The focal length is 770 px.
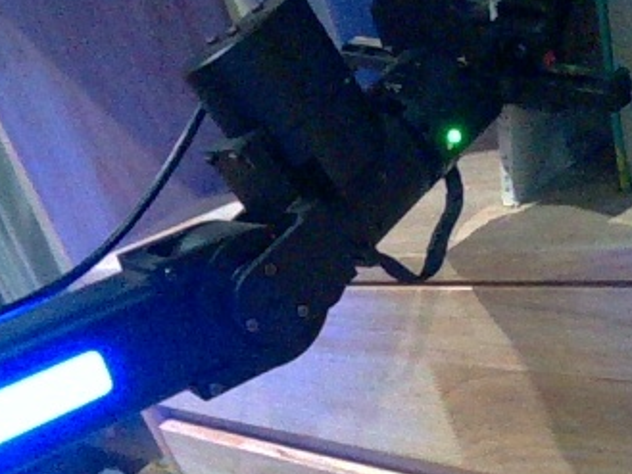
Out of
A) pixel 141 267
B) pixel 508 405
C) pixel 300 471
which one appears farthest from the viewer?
pixel 300 471

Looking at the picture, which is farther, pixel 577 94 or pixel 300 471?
pixel 300 471

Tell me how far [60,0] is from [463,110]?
52.4cm

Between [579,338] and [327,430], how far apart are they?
240 mm

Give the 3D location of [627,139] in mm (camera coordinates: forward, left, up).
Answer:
(391, -156, 48)

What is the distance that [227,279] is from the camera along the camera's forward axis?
29.9 cm

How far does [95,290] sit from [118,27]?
55.9cm

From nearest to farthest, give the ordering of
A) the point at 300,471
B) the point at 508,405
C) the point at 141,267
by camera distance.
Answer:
the point at 141,267, the point at 508,405, the point at 300,471

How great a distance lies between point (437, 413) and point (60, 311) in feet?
0.94

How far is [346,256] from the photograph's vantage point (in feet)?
1.06

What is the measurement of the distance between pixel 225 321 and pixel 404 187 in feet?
0.33

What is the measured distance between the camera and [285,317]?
1.007 feet

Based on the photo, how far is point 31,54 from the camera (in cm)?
73.3

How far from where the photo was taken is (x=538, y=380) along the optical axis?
1.398 ft

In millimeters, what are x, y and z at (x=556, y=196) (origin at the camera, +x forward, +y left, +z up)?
(437, -135, 22)

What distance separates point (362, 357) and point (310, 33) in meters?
0.26

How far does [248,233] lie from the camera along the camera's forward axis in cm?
30.4

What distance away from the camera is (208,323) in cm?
29.6

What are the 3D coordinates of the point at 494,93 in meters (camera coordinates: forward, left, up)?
(0.377, -0.085, 0.068)

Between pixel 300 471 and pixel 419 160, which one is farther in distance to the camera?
pixel 300 471

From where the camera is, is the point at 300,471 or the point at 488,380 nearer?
the point at 488,380

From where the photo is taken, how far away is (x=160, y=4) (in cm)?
82.5

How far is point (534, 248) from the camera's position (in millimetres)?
389
